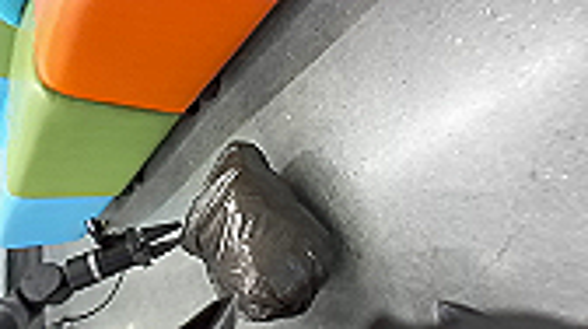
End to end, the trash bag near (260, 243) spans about 29 centimetres.
